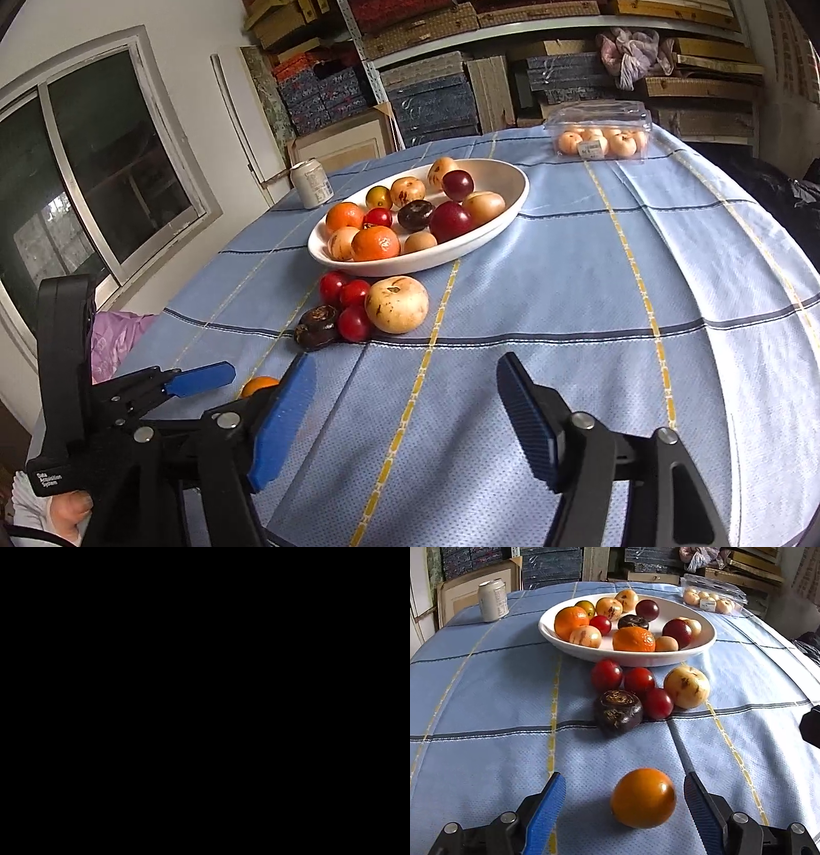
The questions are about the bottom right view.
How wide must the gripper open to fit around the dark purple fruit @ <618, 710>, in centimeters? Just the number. 4
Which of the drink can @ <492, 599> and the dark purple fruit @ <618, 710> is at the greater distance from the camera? drink can
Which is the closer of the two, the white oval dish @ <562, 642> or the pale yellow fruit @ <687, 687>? pale yellow fruit
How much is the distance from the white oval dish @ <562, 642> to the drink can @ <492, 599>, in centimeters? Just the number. 29
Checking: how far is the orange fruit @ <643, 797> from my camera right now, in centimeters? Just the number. 11
